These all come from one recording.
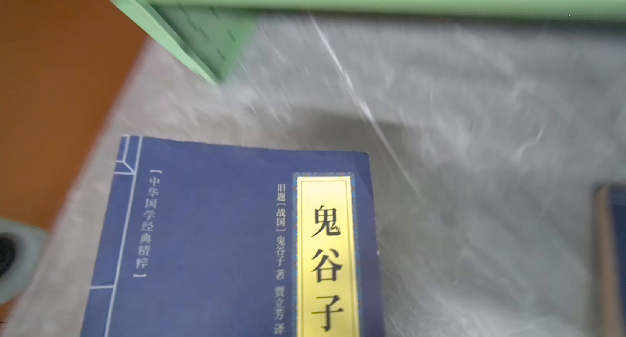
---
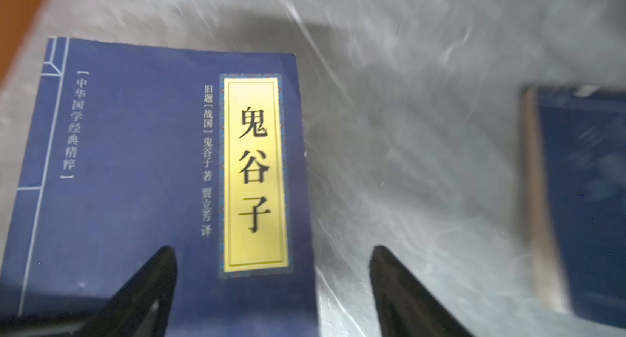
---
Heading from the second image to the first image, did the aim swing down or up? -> up
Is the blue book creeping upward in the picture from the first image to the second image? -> yes
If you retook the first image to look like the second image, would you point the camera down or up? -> down
